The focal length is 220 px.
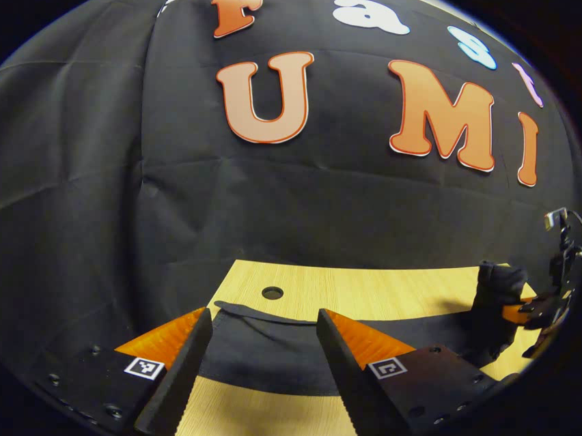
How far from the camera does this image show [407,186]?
462 millimetres

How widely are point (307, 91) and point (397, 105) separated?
0.693 ft

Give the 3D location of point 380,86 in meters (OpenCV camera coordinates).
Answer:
(0.213, -0.331, 0.377)

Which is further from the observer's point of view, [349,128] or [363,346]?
[349,128]

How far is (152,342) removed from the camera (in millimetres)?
81

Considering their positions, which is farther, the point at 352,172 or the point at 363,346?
the point at 352,172

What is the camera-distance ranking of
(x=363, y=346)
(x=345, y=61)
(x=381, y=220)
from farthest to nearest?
1. (x=381, y=220)
2. (x=345, y=61)
3. (x=363, y=346)

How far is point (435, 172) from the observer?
1.415 ft

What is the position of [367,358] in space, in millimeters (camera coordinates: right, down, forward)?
(40, 77, 82)

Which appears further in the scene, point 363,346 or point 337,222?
point 337,222

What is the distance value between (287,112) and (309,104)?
0.055 m

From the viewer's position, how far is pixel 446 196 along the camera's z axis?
17.67 inches

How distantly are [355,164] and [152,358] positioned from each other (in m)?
0.497

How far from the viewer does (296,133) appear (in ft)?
1.506

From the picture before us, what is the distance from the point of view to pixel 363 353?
0.282 ft

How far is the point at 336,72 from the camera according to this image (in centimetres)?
37.8

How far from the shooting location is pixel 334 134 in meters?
0.444

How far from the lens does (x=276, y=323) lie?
1.120 feet

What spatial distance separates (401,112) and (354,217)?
1.016ft

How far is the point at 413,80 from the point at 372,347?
558 millimetres

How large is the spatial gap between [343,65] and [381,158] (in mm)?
260

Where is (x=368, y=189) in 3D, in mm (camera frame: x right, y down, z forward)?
(181, -75, 480)

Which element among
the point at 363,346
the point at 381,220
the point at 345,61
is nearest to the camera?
the point at 363,346
